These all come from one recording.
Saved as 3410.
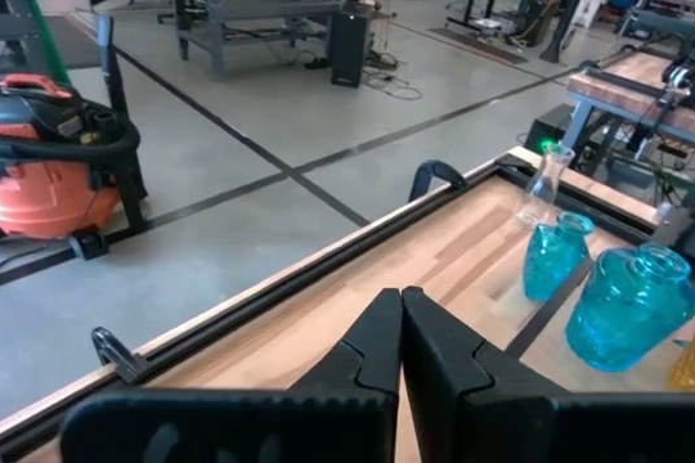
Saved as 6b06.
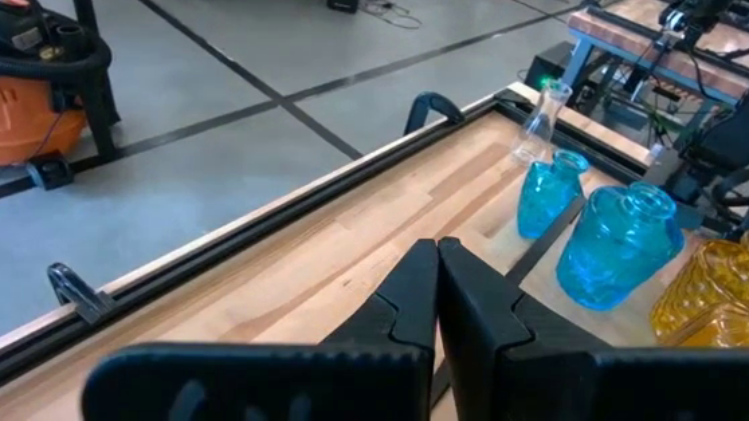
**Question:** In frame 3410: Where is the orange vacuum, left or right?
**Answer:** left

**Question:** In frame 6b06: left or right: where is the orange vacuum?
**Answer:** left

